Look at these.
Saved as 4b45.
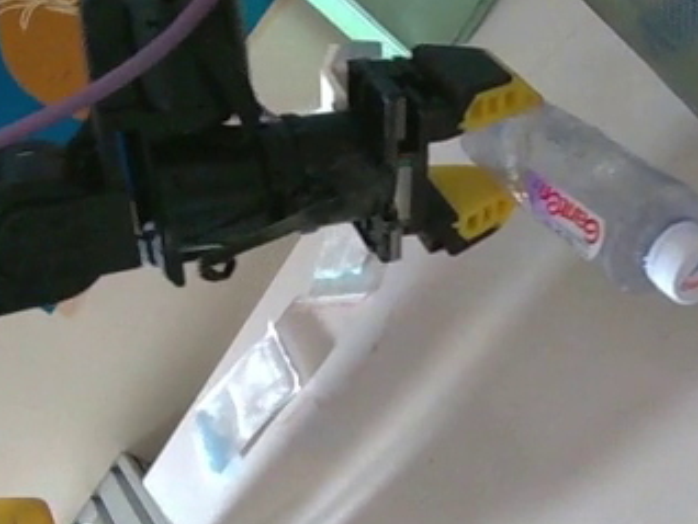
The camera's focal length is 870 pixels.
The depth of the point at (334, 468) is 22.7 in.
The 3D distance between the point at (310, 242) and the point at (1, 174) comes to 16.8 in.
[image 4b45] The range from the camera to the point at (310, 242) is 30.5 in.
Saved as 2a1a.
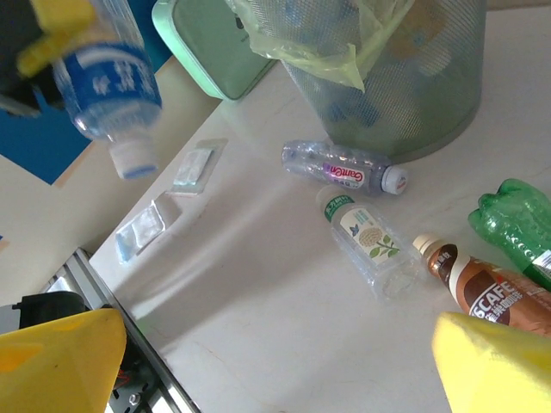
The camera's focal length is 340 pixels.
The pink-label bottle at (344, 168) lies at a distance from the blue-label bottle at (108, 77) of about 11.2 in.
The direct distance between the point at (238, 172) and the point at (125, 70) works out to 14.5 in.
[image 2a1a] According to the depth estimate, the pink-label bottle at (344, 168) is 16.7 in from the camera.
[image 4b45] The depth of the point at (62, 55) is 28.9 in.
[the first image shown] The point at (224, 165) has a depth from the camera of 14.9 in.
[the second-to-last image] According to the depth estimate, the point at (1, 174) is 14.3 in from the camera.
